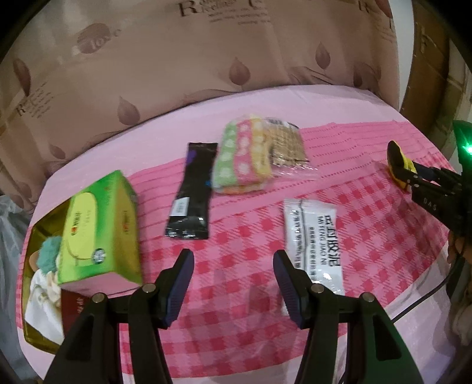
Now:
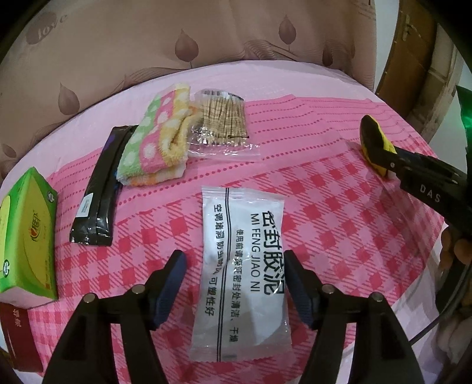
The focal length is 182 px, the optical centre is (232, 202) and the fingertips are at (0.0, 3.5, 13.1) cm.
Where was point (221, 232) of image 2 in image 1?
[298, 229]
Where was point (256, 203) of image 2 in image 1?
[320, 210]
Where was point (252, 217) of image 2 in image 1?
[318, 218]
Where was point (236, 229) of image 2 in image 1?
[309, 226]
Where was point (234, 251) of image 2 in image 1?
[309, 240]
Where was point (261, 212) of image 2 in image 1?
[324, 215]
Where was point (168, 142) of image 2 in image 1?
[260, 164]
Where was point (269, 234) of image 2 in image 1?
[330, 229]
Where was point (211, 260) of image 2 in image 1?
[293, 247]
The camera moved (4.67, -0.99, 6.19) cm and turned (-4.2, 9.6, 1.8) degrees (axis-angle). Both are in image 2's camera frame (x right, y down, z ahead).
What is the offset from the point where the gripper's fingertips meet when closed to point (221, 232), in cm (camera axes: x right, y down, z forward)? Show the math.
In image 1: (298, 229)
Lens distortion: too large to triangulate
Depth by eye ~ 11.9 cm
Right of the camera = (x - centre x) * depth / focal length = (221 - 232) * 11.9 / 182 = -0.7 cm
Down from the camera = (y - centre y) * depth / focal length = (232 - 202) * 11.9 / 182 = 2.0 cm
From the fingertips = (right, down, depth) - fingertips = (-0.7, 2.0, 11.9) - (0.0, 3.5, 13.1) = (-0.7, -1.5, -1.2) cm
Between the fingers? maybe
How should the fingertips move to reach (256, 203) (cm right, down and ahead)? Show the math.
In image 1: (320, 210)
Lens distortion: too large to triangulate
Depth by eye ~ 12.6 cm
Right of the camera = (x - centre x) * depth / focal length = (256 - 232) * 12.6 / 182 = 1.7 cm
Down from the camera = (y - centre y) * depth / focal length = (203 - 202) * 12.6 / 182 = 0.1 cm
From the fingertips = (right, down, depth) - fingertips = (1.7, 0.1, 12.6) - (0.0, 3.5, 13.1) = (1.7, -3.4, -0.5) cm
Between the fingers? no
